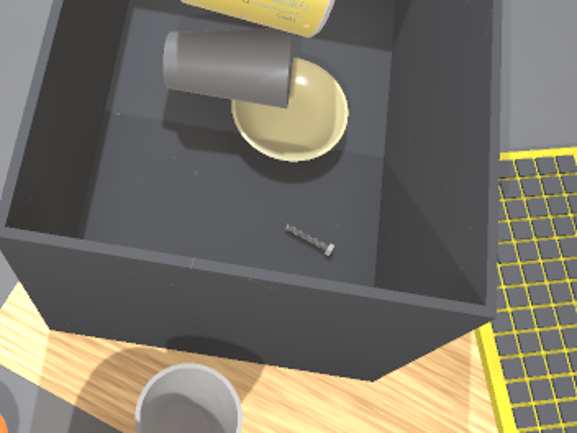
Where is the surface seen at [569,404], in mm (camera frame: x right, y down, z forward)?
(219, 148, 589)

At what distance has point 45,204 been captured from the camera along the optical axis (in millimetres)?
439

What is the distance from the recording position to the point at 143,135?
62.3 cm

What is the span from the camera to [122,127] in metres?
0.62

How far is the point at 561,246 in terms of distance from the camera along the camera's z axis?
2.097ft

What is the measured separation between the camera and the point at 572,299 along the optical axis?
0.63 m

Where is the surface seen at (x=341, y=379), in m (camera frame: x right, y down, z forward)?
(0.042, 0.130, 0.579)

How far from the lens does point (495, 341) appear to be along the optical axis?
1.966ft

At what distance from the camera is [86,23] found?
0.48 m

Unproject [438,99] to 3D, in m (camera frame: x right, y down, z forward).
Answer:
(0.104, -0.082, 0.528)

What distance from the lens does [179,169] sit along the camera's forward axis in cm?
61.7

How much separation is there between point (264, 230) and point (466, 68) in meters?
0.21

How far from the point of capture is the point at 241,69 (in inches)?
22.76
